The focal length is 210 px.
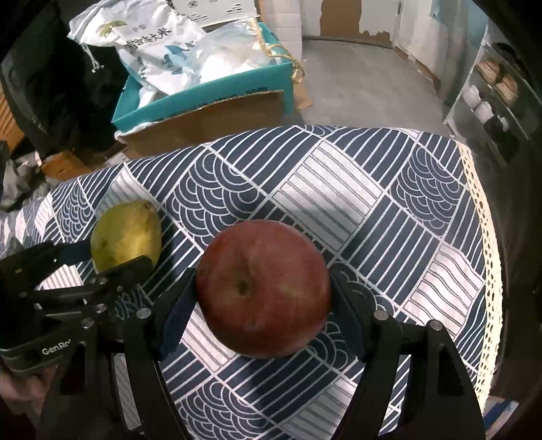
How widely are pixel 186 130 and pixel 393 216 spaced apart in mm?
370

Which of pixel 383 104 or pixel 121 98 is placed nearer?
pixel 121 98

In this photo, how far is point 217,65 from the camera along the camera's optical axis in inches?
11.75

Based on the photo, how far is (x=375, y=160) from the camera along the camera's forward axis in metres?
0.163

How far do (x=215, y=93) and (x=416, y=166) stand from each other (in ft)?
1.020

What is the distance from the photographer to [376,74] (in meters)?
0.787

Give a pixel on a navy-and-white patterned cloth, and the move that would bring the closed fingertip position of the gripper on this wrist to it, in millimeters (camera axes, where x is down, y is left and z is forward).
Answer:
[339, 203], offset (-49, -63, 36)

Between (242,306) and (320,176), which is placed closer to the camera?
(242,306)

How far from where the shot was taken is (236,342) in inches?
3.48

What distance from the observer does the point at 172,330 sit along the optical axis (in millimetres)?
74

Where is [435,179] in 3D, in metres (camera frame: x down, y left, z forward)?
(-0.039, -0.169, 0.150)

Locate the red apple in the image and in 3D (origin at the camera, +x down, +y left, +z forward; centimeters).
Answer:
[263,288], at (3.0, -0.1, 8.7)

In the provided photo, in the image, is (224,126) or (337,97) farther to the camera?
(337,97)

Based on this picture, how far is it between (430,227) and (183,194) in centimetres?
22.8

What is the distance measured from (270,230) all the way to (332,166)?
3.96 inches

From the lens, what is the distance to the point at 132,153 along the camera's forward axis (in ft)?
1.755

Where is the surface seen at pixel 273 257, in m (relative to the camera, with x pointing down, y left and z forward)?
(0.017, -0.005, 0.092)

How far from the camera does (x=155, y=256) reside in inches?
5.88

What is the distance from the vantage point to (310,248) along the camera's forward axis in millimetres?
99
